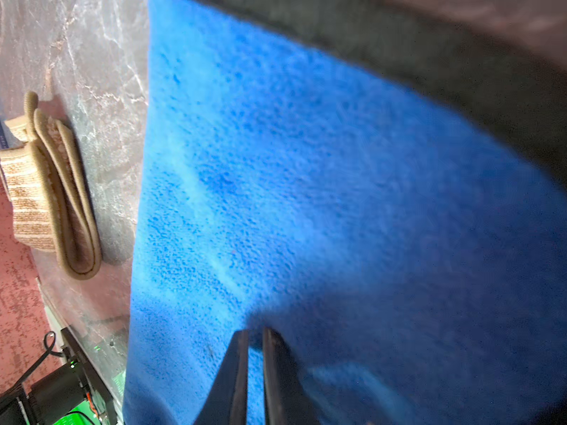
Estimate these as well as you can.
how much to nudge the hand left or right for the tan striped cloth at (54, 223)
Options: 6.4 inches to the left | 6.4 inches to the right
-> 6.4 inches to the left
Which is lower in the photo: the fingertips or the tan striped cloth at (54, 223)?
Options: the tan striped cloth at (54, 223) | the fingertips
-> the fingertips
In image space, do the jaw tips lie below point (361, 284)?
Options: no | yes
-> yes
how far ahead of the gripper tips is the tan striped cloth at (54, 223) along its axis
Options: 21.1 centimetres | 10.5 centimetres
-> 10.5 centimetres
